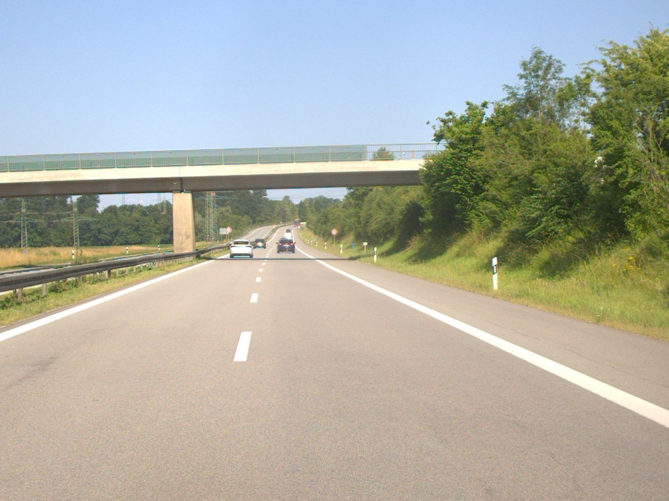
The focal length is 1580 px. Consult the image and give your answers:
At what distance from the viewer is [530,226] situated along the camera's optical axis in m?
66.6

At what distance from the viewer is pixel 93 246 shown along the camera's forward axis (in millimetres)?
48703

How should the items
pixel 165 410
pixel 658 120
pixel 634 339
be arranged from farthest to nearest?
1. pixel 658 120
2. pixel 634 339
3. pixel 165 410

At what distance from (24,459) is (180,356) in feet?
29.5

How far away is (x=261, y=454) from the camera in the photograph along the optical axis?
1091cm

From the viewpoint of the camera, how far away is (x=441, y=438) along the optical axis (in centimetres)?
1177

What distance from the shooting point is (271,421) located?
42.1ft

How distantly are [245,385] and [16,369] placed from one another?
3.21 m

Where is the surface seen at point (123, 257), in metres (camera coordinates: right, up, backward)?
(-7.68, -0.25, -57.17)

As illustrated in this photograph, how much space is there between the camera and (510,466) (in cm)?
1038

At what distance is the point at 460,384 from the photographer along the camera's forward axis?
637 inches

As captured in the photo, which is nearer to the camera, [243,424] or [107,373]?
[243,424]

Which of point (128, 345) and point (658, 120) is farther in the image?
point (658, 120)

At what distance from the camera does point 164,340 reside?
75.0 ft

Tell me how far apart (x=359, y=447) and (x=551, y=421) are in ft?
7.48

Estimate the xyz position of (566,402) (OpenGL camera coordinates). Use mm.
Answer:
(2117, -1382, -14434)

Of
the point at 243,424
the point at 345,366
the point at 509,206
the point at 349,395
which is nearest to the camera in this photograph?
the point at 243,424

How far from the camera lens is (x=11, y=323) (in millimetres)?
26445

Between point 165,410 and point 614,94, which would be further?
point 614,94

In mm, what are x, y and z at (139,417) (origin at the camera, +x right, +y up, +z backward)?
(-1637, -1392, -13189)

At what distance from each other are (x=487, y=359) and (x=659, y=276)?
73.3ft

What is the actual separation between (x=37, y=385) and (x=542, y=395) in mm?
5029

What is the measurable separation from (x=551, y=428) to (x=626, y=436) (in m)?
0.59
